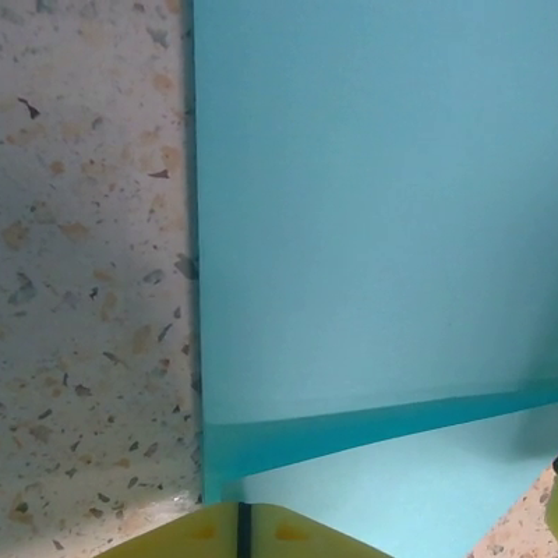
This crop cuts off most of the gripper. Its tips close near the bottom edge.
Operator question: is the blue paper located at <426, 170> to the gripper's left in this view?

no

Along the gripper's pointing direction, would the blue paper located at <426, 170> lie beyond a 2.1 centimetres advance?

yes

